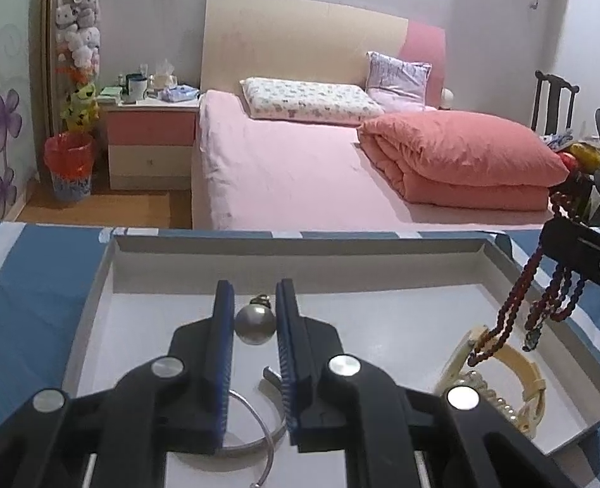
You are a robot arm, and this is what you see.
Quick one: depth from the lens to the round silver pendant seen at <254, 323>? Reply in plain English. Maybe 0.122 meters.
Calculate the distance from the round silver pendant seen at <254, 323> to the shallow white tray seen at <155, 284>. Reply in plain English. That's roughly 0.165 meters.
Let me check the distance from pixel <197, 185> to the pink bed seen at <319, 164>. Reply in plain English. roughly 0.481 meters
